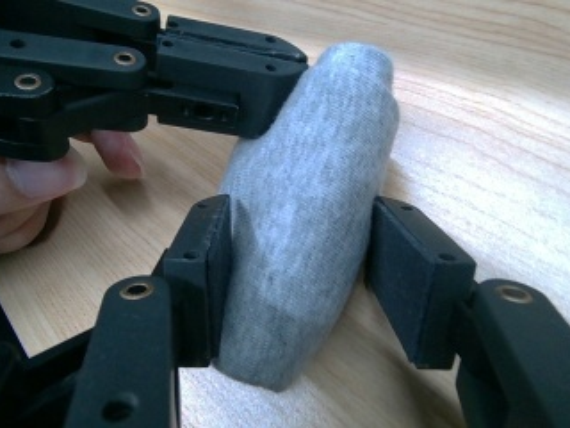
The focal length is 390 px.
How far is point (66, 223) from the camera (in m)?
0.169
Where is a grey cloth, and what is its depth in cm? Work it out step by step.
Location: (303, 175)
Endpoints: (252, 382), (336, 45)
Size in the image = √((336 - 252)² + (382 - 45)²) = 347 px
Real size ≈ 7.7 cm
Depth = focal length · real size / size in the image = 390 · 7.7 / 347 = 8.7 cm
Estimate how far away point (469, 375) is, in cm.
6.3
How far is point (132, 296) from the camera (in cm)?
6.3
